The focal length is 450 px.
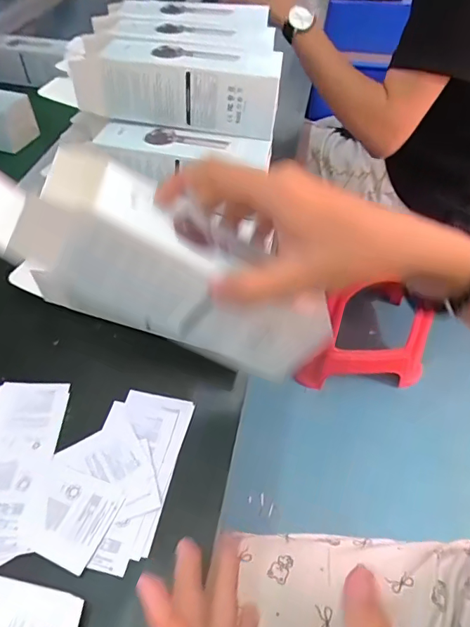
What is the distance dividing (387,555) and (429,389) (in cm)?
89.5

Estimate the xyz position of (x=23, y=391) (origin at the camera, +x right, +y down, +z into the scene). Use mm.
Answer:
(-178, 66, 379)

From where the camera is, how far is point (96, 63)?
402 millimetres

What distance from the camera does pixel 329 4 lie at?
1273 mm

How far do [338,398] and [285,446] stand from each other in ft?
0.718

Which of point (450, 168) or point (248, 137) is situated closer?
point (248, 137)

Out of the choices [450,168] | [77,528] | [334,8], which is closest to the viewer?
[77,528]

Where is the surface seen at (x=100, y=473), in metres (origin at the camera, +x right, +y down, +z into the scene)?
(-0.100, 0.119, 0.335)

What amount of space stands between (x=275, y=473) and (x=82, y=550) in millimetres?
1154

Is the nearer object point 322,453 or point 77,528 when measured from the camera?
point 77,528

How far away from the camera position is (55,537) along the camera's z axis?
30.6 cm

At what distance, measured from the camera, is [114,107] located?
43.5cm

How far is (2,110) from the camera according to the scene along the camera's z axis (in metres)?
0.607

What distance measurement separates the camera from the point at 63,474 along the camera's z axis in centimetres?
33.4

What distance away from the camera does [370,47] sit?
4.830 feet

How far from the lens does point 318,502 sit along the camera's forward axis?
4.430 feet

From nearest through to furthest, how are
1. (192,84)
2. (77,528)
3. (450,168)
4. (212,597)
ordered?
(212,597)
(77,528)
(192,84)
(450,168)

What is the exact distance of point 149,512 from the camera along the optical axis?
0.317 m

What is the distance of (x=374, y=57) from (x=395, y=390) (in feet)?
3.521

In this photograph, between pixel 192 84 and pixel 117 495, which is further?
pixel 192 84

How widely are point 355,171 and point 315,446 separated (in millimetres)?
836

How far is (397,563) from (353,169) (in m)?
0.670

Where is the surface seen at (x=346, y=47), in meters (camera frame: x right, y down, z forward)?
(0.361, -0.865, 1.492)
